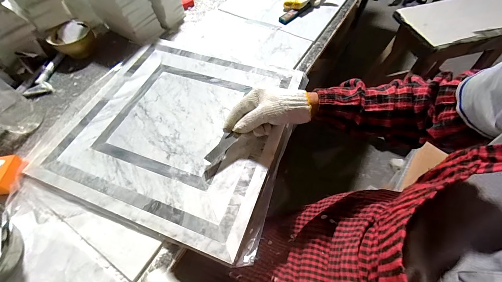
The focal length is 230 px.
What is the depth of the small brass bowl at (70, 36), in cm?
57.3
